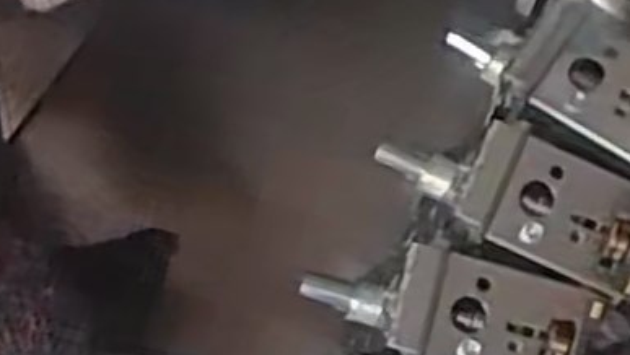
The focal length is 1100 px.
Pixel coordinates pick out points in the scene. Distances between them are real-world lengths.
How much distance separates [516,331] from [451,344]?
0.042ft

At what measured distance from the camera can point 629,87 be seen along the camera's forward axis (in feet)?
0.73

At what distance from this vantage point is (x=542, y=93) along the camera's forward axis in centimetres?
22.2

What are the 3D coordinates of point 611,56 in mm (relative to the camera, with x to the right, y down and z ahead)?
(57, -23, 224)

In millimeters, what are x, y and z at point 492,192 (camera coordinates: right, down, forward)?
(33, 3, 209)

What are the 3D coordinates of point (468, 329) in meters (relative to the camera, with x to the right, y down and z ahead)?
(0.028, 0.028, 0.203)

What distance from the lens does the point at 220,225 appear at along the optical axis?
338 millimetres

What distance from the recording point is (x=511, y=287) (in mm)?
207

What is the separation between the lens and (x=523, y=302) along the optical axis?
20.7 centimetres

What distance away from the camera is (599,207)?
214 mm

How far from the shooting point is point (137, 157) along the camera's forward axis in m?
0.32

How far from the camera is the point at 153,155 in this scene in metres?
0.33

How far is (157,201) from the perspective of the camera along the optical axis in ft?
1.08
